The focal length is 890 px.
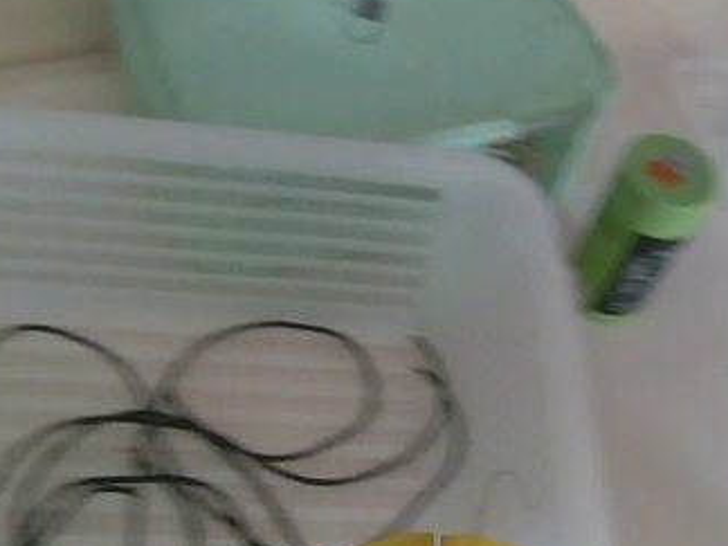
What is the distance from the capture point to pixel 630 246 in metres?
0.44

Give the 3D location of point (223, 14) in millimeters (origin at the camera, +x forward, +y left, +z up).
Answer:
(476, 75, 139)

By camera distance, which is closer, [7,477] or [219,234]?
[7,477]

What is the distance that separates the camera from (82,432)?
417 millimetres

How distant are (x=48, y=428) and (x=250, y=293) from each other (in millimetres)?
114

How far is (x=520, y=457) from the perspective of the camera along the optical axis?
0.35 meters

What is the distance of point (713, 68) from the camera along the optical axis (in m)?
0.62

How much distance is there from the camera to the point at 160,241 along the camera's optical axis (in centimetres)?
43.7

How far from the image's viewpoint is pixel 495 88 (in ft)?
1.54

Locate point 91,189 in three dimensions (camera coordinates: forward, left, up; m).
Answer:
(0.417, 0.125, 0.039)

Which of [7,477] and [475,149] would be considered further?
[475,149]

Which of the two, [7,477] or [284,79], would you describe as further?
[284,79]

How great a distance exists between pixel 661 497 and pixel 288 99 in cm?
27.5

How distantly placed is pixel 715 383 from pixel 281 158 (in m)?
0.27

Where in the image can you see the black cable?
(156, 459)

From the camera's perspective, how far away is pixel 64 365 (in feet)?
1.43

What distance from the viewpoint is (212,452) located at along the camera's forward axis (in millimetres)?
418

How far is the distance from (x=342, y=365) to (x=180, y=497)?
0.334ft
